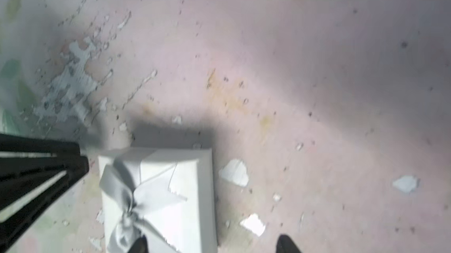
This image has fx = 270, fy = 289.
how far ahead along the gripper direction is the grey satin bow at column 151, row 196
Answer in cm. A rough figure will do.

6 centimetres

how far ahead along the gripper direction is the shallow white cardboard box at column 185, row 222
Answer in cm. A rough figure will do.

5 centimetres

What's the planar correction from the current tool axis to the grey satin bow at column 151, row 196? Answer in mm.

35 millimetres to the left and 38 millimetres down

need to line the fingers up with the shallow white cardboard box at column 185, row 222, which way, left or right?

left

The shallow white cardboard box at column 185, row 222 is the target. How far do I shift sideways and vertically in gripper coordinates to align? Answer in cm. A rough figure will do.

1 centimetre to the left, then 5 centimetres down

